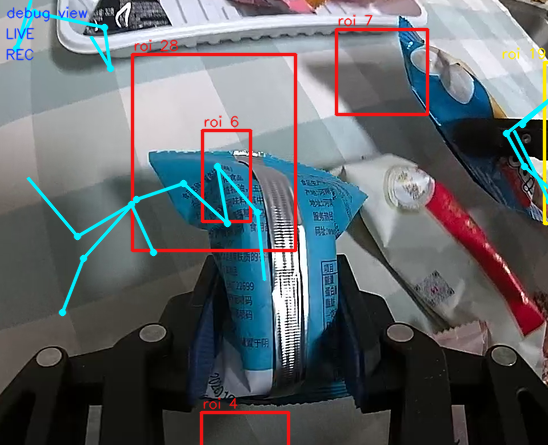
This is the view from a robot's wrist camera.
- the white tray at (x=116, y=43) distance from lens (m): 0.151
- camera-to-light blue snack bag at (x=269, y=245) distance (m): 0.088
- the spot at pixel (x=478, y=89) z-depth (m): 0.150
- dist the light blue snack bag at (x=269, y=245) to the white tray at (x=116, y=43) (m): 0.140
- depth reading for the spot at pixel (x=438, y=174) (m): 0.212
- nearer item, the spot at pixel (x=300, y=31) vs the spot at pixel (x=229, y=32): spot at pixel (x=229, y=32)
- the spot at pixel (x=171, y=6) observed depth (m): 0.207
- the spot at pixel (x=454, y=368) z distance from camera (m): 0.070
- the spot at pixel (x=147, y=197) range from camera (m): 0.159
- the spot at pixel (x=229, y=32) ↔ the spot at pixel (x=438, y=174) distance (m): 0.157
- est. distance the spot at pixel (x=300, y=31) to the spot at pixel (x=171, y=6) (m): 0.094
